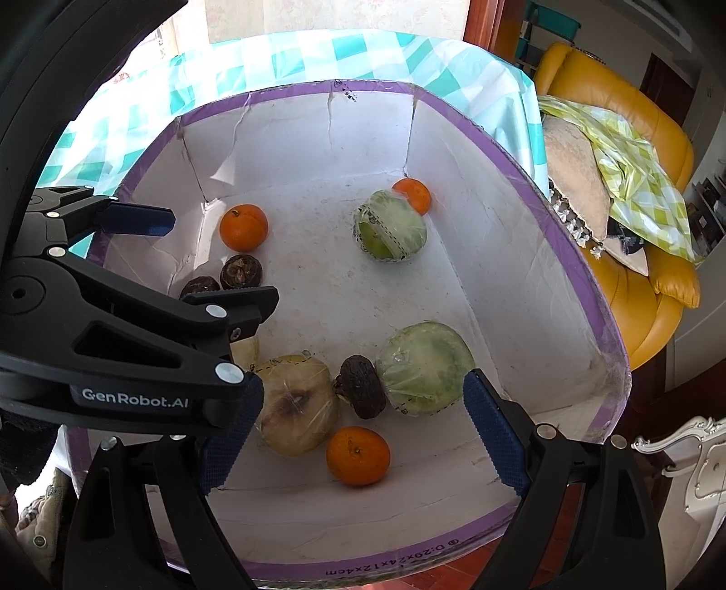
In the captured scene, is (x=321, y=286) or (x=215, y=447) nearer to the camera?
(x=215, y=447)

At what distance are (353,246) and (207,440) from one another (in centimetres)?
20.9

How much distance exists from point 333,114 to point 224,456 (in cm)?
28.9

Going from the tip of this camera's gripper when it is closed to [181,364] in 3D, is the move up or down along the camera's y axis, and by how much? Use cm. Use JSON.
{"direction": "up", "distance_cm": 2.2}

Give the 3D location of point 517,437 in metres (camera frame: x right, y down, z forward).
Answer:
(0.044, 0.040, 0.066)

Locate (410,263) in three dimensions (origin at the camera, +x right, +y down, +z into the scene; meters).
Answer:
(0.040, -0.033, 0.243)

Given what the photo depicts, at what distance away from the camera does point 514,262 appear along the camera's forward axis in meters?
0.161

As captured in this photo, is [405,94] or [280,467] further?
[405,94]

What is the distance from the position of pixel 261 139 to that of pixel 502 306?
268mm

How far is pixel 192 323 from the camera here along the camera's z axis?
0.217 ft

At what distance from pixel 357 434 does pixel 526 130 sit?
0.864ft

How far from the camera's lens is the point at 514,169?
5.74 inches

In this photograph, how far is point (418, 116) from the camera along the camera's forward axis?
9.10 inches

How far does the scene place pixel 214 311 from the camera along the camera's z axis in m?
0.077

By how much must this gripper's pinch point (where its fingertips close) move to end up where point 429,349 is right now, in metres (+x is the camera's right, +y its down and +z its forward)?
(0.038, -0.007, 0.038)

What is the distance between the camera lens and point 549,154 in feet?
1.639

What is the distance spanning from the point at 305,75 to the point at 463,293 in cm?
44.0

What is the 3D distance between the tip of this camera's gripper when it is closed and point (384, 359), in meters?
0.038

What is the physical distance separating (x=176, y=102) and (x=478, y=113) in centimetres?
52.7

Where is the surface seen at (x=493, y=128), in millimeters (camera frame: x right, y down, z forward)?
(117, -156, 199)

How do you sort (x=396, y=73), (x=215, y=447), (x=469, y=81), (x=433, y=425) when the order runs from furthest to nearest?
1. (x=396, y=73)
2. (x=469, y=81)
3. (x=433, y=425)
4. (x=215, y=447)

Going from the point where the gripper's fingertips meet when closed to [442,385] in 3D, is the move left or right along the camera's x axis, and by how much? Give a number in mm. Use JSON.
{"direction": "right", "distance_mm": 46}

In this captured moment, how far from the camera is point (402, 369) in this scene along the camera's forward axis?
16.4 cm

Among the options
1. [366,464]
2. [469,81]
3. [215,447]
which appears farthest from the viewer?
[469,81]

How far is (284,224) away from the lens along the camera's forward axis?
257 mm

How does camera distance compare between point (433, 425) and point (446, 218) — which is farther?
point (446, 218)

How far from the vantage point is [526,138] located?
176 millimetres
